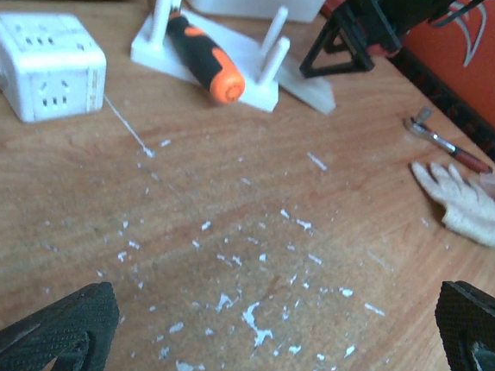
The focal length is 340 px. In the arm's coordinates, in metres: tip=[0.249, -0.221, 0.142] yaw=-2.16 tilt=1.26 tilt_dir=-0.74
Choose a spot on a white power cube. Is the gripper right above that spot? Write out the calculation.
White power cube: at (50, 63)
Where the gripper would land: below the picture
Error right in the picture ~ -0.131 m
Error up in the picture ~ 0.162 m
Picture right, in the arm's axes = (cos(yaw), sin(yaw)) = (cos(-2.16), sin(-2.16)) = (-0.556, -0.831)
Picture up, in the arm's axes = (-sin(yaw), cos(yaw)) = (0.831, -0.556)
Move = error right * picture right + error up * picture up = -0.131 * (-0.556, -0.831) + 0.162 * (0.831, -0.556) = (0.207, 0.019) m
Target = tip + move = (0.249, -0.221) + (0.207, 0.019) = (0.456, -0.202) m
Distance to move = sqrt(0.207**2 + 0.019**2) = 0.208 m
Lined up (within 0.02 m)? 0.208 >= 0.02, so no
